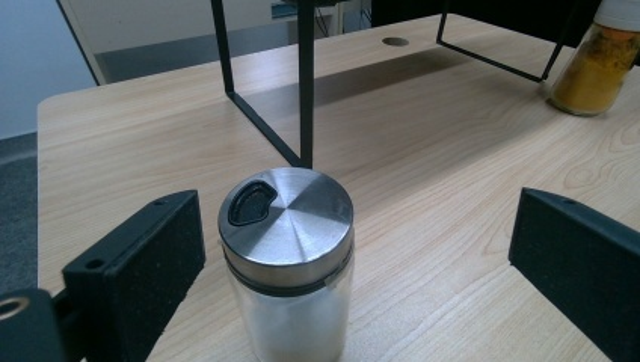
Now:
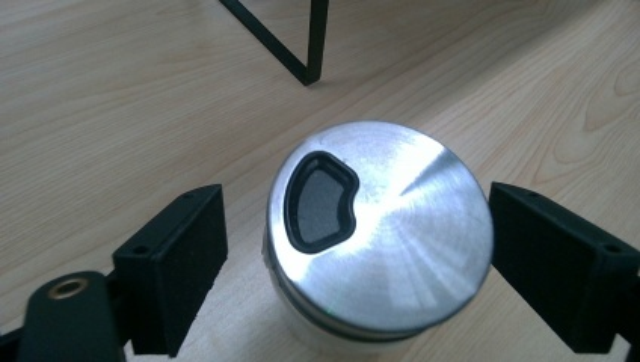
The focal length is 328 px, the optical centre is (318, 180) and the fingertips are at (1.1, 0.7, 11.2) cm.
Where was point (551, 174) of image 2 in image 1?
[501, 246]
